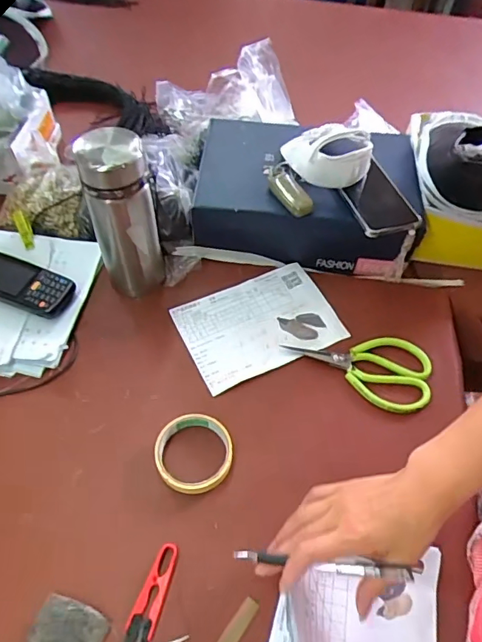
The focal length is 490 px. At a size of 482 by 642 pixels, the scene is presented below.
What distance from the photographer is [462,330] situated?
2.356 ft

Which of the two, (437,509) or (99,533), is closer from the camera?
(437,509)

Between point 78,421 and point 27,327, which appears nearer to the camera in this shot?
point 78,421

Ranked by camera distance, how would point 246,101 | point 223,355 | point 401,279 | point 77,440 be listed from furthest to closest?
point 246,101 > point 401,279 > point 223,355 > point 77,440

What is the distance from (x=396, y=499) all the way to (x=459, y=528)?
12.2 centimetres

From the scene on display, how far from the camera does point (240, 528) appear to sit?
522 millimetres

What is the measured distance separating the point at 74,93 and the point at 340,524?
0.98 metres

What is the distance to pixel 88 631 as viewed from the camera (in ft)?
1.50

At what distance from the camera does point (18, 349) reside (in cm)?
62.7

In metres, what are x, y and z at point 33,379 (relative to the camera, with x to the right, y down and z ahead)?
(-0.265, 0.075, 0.622)

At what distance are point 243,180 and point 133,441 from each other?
1.272 ft

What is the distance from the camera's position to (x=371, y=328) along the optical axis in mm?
671

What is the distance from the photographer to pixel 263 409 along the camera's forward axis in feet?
1.94

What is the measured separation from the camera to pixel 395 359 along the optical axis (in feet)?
2.08

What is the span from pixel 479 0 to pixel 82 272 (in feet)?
6.52

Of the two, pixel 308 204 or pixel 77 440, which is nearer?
pixel 77 440

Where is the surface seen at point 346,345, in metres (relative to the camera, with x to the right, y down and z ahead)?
(0.141, 0.033, 0.650)

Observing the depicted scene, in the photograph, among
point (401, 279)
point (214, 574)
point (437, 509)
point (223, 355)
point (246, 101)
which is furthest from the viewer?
point (246, 101)

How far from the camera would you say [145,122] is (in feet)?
2.97

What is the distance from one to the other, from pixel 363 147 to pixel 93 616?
615 mm

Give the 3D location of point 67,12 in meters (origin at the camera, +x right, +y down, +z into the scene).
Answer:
(-0.483, -0.859, 1.354)

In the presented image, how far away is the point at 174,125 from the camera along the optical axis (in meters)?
0.95

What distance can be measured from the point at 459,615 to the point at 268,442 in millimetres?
251
